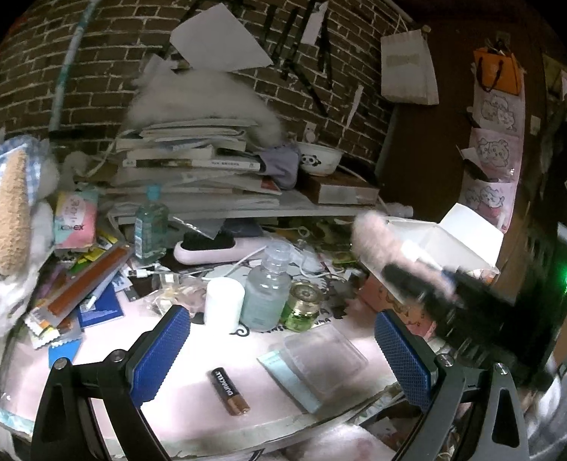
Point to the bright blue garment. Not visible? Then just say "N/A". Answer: N/A
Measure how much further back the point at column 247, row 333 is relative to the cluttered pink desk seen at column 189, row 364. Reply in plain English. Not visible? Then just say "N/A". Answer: Roughly 2.4 in farther from the camera.
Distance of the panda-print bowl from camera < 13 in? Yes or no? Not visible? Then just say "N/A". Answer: No.
